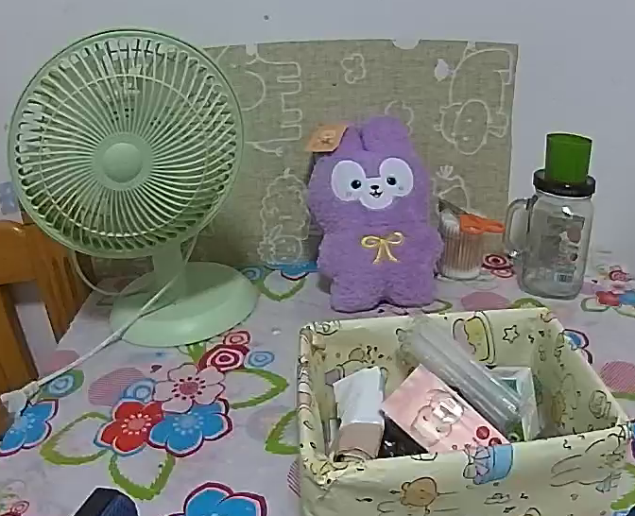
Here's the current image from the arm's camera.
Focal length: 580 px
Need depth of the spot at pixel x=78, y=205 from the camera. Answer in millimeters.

488 mm or so.

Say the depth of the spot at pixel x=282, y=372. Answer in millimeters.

Close to 538 mm.

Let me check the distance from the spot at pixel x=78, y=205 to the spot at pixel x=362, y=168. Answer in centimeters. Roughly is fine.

Just about 31 cm.

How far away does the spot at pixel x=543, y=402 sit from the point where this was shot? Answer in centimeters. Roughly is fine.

Looks like 41 cm.

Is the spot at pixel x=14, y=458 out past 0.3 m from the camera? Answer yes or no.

Yes.

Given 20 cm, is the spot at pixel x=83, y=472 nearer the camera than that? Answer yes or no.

No.

